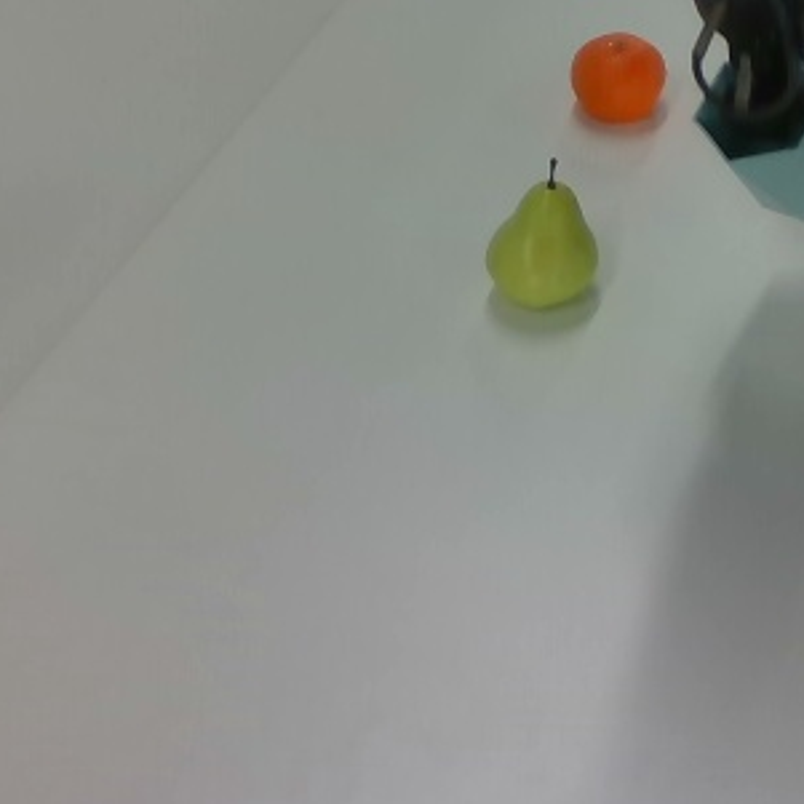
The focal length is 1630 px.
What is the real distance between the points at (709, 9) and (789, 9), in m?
0.046
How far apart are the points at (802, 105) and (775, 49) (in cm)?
7.2
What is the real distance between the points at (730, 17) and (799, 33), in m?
0.084
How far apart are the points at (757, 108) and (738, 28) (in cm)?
5.3
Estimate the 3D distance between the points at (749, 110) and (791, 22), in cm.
6.0
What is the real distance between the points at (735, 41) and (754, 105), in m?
0.042
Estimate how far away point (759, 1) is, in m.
0.933
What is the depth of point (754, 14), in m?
0.943
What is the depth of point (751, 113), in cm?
98.1
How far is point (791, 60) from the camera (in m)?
1.000
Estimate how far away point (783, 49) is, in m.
0.987
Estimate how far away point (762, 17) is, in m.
0.944
